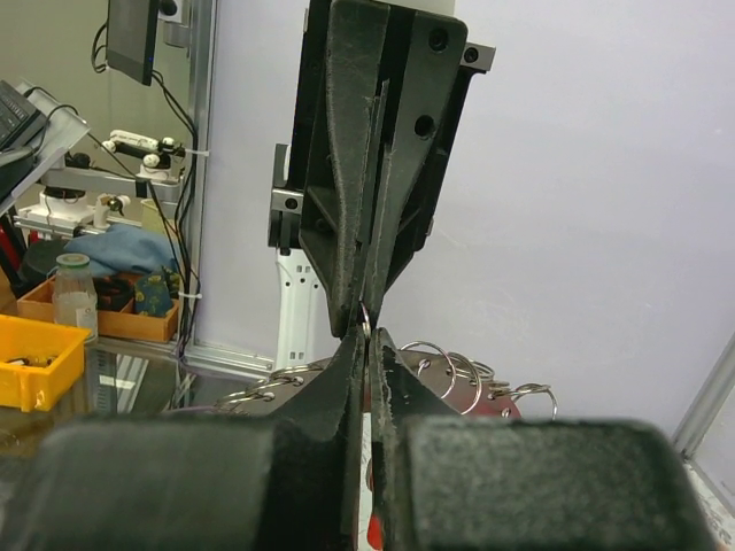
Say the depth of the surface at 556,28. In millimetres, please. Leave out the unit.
657
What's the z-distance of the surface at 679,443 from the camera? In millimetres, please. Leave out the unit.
898
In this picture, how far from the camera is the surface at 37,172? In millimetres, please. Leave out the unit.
518
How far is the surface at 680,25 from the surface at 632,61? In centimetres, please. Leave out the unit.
7.4
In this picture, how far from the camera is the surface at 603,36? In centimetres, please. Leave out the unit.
65.8
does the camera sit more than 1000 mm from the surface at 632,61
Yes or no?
no
